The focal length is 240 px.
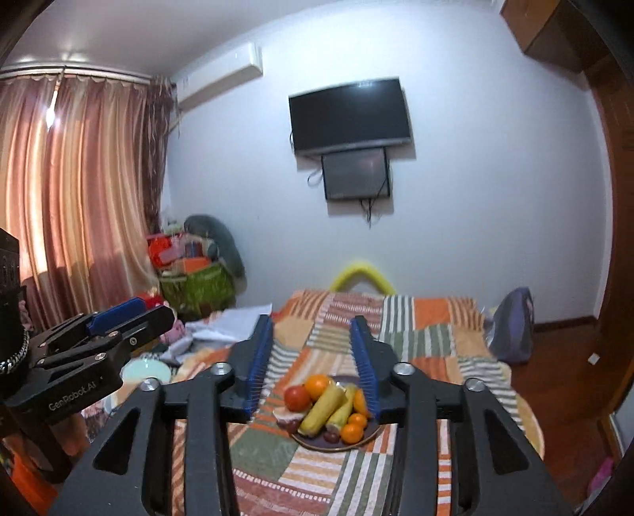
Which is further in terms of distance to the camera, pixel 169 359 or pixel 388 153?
pixel 388 153

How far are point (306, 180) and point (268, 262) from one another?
0.65 meters

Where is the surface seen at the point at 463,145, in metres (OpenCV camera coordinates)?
(0.913, -0.700, 1.125)

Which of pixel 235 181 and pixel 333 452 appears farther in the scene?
pixel 235 181

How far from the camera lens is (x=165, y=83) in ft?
5.13

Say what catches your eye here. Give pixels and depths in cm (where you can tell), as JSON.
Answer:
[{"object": "backpack", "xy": [510, 326], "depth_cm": 105.3}, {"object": "curtain", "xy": [79, 189]}, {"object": "red tomato", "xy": [298, 397], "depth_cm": 38.9}]

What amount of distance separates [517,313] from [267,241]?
5.713ft

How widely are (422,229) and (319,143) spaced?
0.81m

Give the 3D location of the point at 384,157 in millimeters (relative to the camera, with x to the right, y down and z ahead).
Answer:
(419, -596, 1260)

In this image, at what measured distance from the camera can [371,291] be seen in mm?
1555

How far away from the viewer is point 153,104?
1565 millimetres

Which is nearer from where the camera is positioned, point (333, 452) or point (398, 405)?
point (398, 405)

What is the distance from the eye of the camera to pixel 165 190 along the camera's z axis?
193.6 cm

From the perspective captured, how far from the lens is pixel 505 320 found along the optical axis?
1.10 metres

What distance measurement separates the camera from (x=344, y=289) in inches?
63.42

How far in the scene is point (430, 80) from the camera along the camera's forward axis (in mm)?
1073

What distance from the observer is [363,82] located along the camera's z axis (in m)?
1.17

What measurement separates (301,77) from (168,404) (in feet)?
6.07
